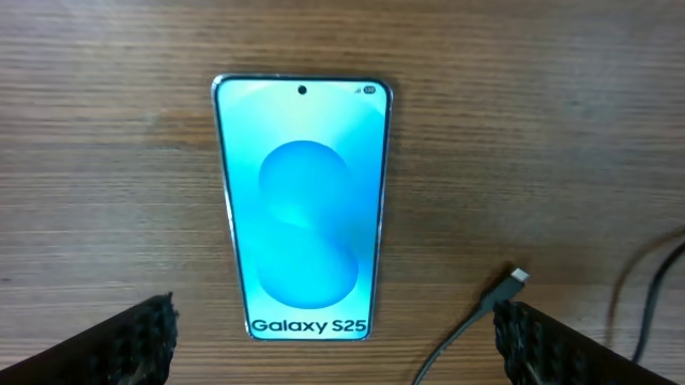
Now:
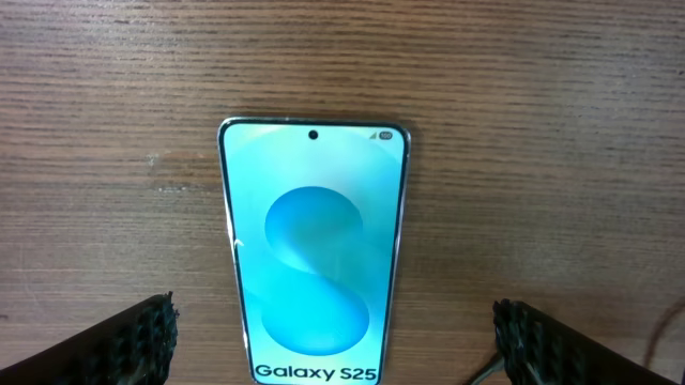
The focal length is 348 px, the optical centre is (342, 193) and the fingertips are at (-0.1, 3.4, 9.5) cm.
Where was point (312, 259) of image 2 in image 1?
[304, 214]
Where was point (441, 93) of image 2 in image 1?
[420, 51]
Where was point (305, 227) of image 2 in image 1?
[297, 181]
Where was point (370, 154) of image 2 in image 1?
[356, 108]
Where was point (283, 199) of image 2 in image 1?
[275, 154]
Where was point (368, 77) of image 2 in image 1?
[353, 36]
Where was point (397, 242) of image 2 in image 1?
[382, 195]
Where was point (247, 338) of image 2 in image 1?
[243, 295]
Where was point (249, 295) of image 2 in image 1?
[245, 251]
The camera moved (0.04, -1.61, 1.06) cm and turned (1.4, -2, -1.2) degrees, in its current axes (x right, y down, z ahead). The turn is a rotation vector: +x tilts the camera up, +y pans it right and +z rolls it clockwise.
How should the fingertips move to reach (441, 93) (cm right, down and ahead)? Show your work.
Same point in image 1: (420, 51)
Lens distortion: small
With the camera's turn undone = (420, 51) rotated by (-1.4, 2, 1.2) degrees = (435, 61)
Disparity in y = 61 - 93 = -32 px
Pixels from centre = 61 - 193 = -132 px
Depth = (focal length × move down - pixels from centre × move ahead) / disparity = (348 × (-1.61) - (-132) × 1.06) / (-32) = (-560.28 - (-139.92)) / (-32) = -420.36 / (-32) = 13.1 cm
Right of the camera = (x - centre x) × depth / focal length = (441 - 342) × 13.1 / 348 = 3.7 cm
Down from the camera = (y - centre y) × depth / focal length = (93 - 193) × 13.1 / 348 = -3.8 cm
From the fingertips = (right, down, depth) - fingertips = (3.7, -3.8, 13.1) - (-0.1, 3.4, 9.5) = (3.8, -7.2, 3.6) cm
If I closed now, would that point be between the fingertips? no
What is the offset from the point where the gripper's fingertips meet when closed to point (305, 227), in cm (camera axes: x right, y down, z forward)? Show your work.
Same point in image 1: (297, 181)
Lens distortion: small
With the camera's turn undone = (297, 181) rotated by (-1.4, 2, 1.2) degrees = (309, 189)
Disparity in y = 189 - 227 = -38 px
Pixels from centre = 189 - 193 = -4 px
Depth = (focal length × move down - pixels from centre × move ahead) / disparity = (348 × (-1.61) - (-4) × 1.06) / (-38) = (-560.28 - (-4.24)) / (-38) = -556.04 / (-38) = 14.6 cm
Right of the camera = (x - centre x) × depth / focal length = (305 - 342) × 14.6 / 348 = -1.6 cm
Down from the camera = (y - centre y) × depth / focal length = (227 - 193) × 14.6 / 348 = 1.4 cm
From the fingertips = (right, down, depth) - fingertips = (-1.6, 1.4, 14.6) - (-0.1, 3.4, 9.5) = (-1.5, -2.0, 5.1) cm
If I closed now, would that point be between the fingertips? no
